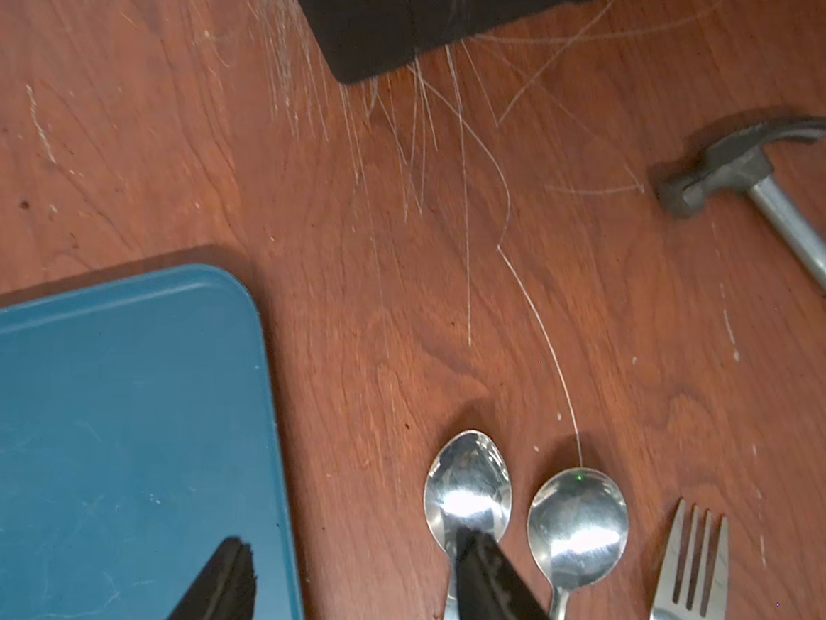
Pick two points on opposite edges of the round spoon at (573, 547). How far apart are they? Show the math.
True size ≈ 3.7 cm
Edges: (534, 559), (628, 531)
Size in the image = sqrt((628 - 534)^2 + (559 - 531)^2) = 98 px
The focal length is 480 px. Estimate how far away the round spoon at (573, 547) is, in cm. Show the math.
Distance = focal length * true size / size in the image = 480 * 3.7 / 98 = 18.1 cm
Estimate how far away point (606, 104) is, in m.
0.221
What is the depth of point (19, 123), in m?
0.284
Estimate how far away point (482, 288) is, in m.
0.220
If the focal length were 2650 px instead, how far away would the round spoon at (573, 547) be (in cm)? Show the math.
Distance = focal length * true size / size in the image = 2650 * 3.7 / 98 = 100.1 cm
